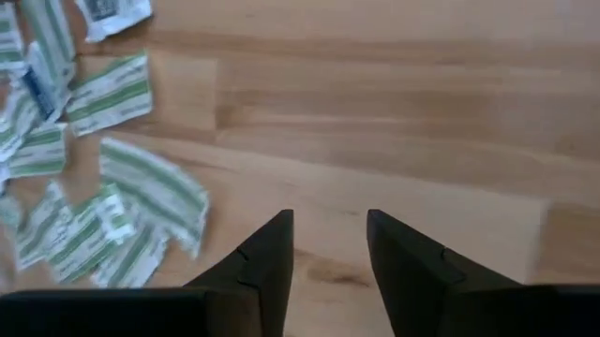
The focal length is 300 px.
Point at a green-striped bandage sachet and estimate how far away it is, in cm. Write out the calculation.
Position in the image: (38, 159)
Endpoints: (35, 129), (39, 174)
Size in the image = √((39 - 35)² + (174 - 129)²) = 45 px
Physical size ≈ 3.3 cm
Depth = focal length · physical size / size in the image = 300 · 3.3 / 45 = 22.0 cm
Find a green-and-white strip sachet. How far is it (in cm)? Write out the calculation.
Position in the image: (111, 99)
Endpoints: (102, 71), (120, 123)
Size in the image = √((120 - 102)² + (123 - 71)²) = 55 px
Physical size ≈ 3.3 cm
Depth = focal length · physical size / size in the image = 300 · 3.3 / 55 = 18.0 cm
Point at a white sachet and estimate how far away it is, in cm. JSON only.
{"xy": [111, 15], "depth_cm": 17.0}
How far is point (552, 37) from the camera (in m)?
0.098
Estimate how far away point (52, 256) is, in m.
0.228
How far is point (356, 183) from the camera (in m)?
0.130
